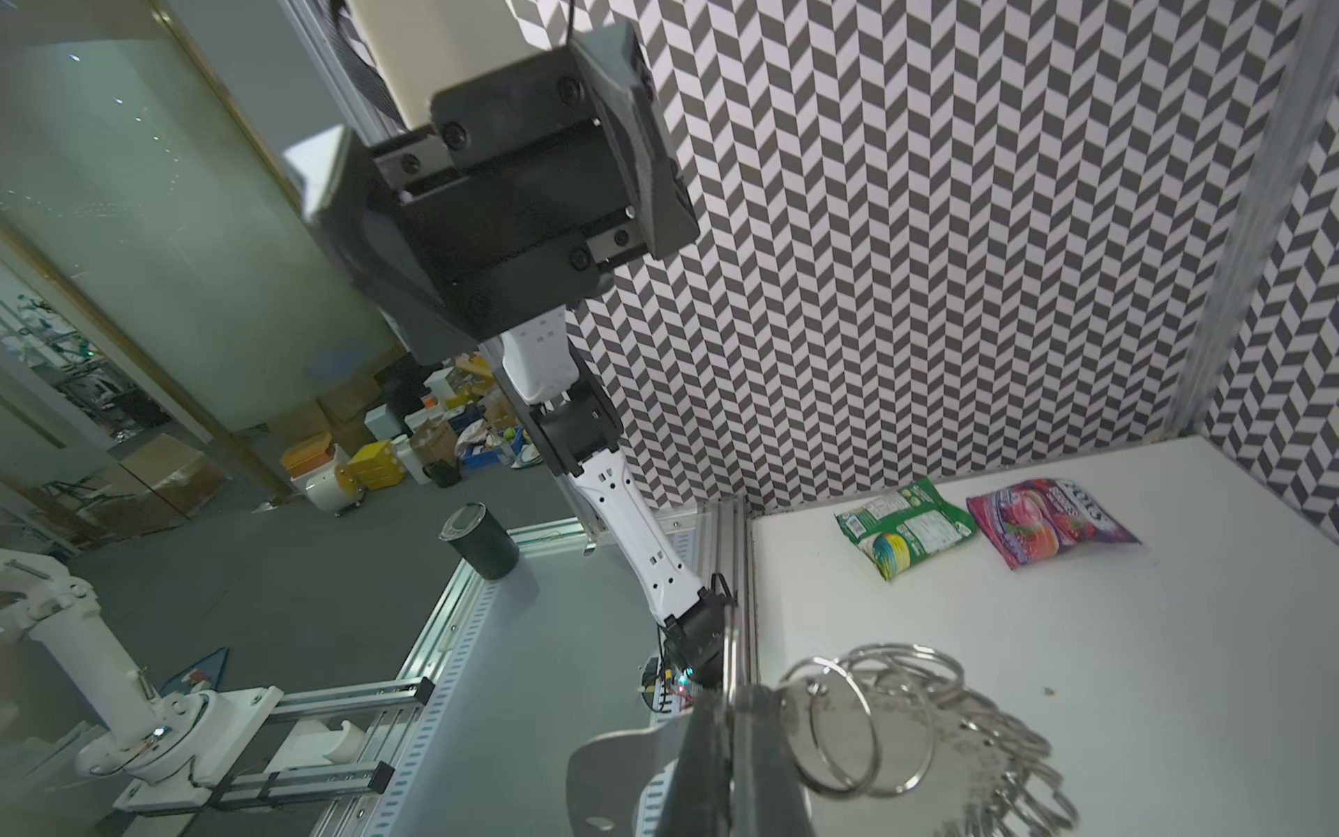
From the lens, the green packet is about 0.69 metres away.
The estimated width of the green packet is 0.15 metres.
